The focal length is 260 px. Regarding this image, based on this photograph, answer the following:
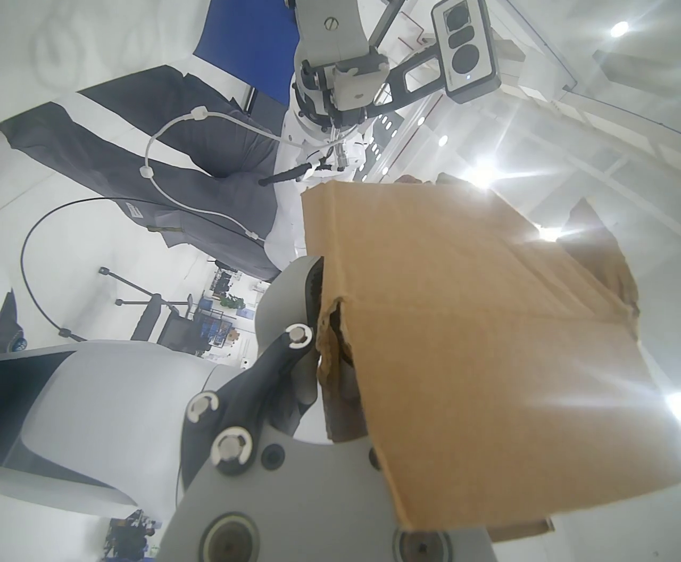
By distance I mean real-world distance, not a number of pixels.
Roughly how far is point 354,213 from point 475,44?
170 mm

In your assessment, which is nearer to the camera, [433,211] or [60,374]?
[433,211]

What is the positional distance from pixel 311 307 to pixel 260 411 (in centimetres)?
4.4

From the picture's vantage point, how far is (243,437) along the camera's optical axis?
0.198 feet

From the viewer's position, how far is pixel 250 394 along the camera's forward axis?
70mm

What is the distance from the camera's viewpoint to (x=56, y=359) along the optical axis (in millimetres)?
344

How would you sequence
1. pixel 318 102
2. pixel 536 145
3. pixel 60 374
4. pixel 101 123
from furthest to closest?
1. pixel 536 145
2. pixel 101 123
3. pixel 60 374
4. pixel 318 102

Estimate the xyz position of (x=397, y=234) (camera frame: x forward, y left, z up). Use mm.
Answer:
(94, -25, 17)

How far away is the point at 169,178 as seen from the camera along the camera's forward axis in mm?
674

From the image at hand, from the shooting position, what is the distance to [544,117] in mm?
4804

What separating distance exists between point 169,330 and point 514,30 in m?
6.856

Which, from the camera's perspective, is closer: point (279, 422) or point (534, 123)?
point (279, 422)

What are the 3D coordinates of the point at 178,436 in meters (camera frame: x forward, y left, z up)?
(0.306, 0.191, -0.194)

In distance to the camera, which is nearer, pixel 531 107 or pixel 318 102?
pixel 318 102

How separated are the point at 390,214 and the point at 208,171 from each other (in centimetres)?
86.1

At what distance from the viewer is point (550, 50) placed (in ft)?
12.682

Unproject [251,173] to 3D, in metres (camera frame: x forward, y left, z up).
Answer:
(0.764, 0.241, 0.326)

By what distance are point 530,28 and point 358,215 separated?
6420 mm

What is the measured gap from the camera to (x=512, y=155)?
5.052 m

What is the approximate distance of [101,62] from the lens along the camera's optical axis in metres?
0.218

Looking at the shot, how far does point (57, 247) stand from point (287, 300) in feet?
6.111

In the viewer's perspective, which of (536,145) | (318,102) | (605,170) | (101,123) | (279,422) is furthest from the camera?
(536,145)

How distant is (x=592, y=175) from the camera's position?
156.38 inches
